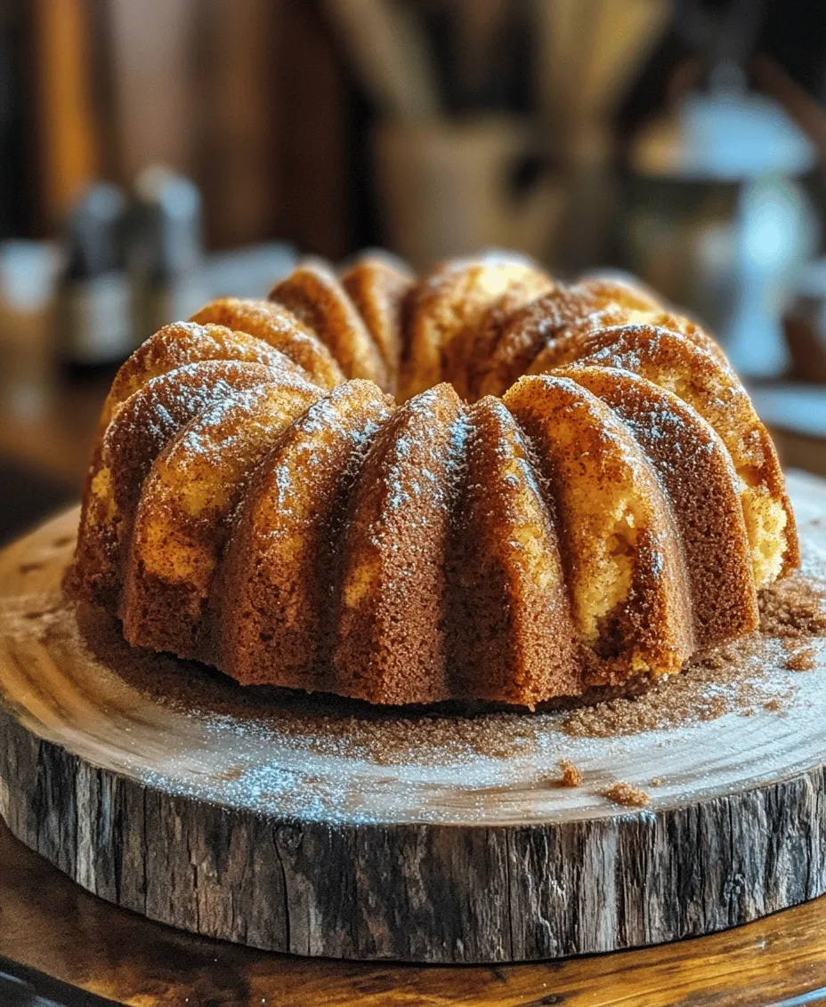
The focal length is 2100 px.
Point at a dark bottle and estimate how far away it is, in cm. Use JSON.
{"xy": [93, 285], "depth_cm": 129.9}
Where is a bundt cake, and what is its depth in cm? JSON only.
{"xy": [434, 488], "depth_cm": 70.8}
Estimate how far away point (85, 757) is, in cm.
68.9
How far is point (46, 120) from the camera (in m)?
1.437
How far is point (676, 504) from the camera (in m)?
0.722
